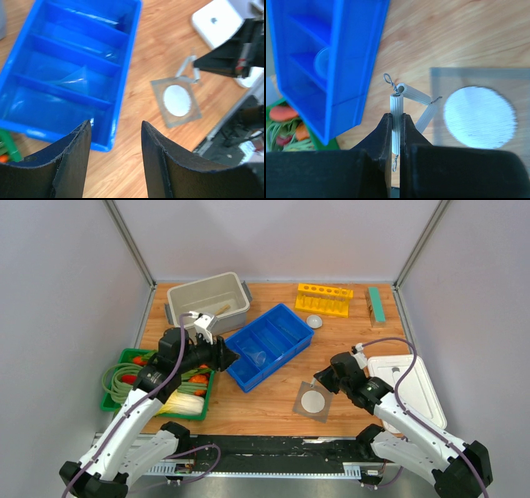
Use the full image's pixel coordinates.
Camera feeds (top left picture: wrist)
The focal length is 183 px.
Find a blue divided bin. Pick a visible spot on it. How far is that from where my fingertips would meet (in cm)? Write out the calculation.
Where the fingertips would meet: pixel (115, 124), depth ≈ 14.9 cm
Blue divided bin: pixel (45, 131), depth ≈ 27.4 cm
Ahead = object depth - fingertip depth = 27.4 - 14.9 = 12.5 cm
Right of the fingertips ≈ -10.7 cm
Down from the fingertips ≈ 2.5 cm
Distance = √(ahead² + right² + down²) = √(12.5² + (-10.7)² + 2.5²) = 16.6 cm
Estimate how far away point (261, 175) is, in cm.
3.3
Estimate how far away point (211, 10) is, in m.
0.617
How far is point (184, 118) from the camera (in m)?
0.471
